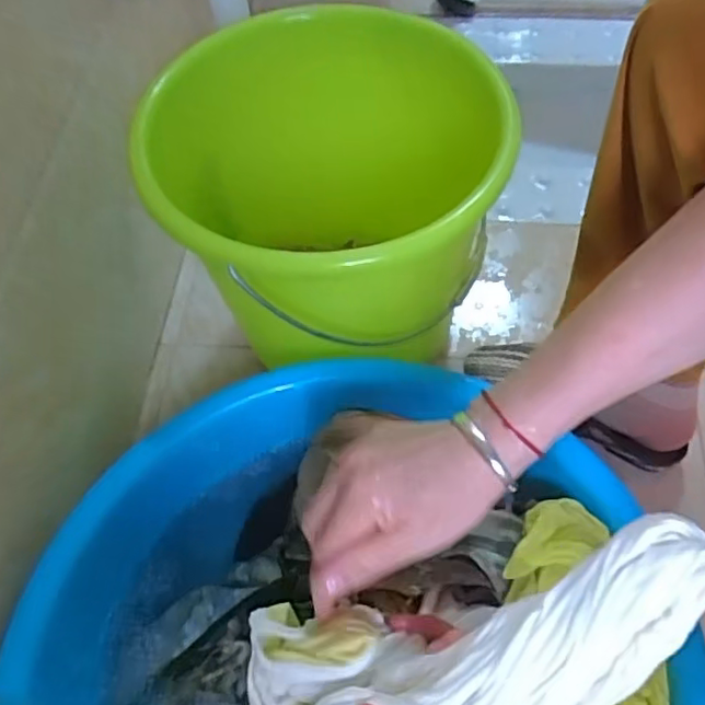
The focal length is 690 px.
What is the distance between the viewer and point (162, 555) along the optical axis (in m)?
0.621

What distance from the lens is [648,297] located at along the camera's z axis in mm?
342

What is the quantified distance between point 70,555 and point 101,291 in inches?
9.90

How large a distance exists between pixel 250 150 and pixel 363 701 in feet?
1.665

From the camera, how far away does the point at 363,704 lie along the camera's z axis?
36.0 centimetres

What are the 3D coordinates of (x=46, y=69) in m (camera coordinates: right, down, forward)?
(-0.253, -0.235, 0.587)

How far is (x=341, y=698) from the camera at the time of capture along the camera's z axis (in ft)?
1.213

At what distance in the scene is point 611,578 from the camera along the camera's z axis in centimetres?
31.9

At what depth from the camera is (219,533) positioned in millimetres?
642

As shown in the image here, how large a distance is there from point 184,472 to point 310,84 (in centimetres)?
36.3

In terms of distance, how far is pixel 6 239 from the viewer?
54.4 cm

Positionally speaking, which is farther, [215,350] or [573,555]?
[215,350]

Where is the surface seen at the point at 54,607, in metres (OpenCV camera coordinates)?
(-0.234, 0.200, 0.563)

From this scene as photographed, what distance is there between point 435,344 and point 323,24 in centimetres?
35.0

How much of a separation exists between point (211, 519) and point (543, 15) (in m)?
0.946

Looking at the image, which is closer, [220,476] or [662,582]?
[662,582]

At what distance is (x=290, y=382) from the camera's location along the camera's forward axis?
1.969 ft

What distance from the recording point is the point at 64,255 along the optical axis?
0.620 metres

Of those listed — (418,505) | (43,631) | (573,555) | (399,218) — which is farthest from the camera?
(399,218)

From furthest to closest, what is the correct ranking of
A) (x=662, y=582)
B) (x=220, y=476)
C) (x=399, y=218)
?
(x=399, y=218) > (x=220, y=476) > (x=662, y=582)

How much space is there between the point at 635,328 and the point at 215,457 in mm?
396

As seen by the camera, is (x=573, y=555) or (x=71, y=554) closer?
(x=573, y=555)

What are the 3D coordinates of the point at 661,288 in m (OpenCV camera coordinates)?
(0.156, -0.032, 0.339)
